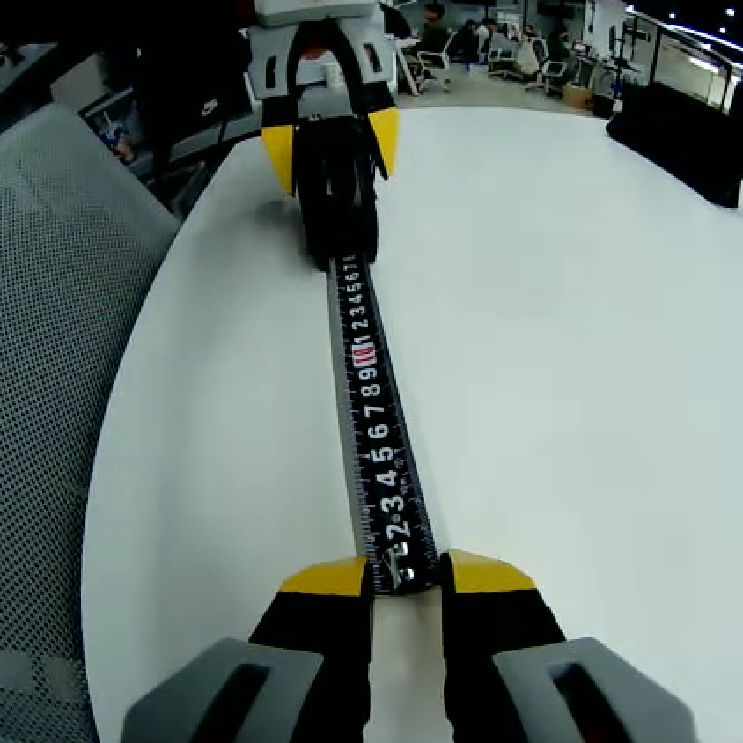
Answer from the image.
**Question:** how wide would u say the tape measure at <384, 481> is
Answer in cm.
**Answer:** 2.3cm

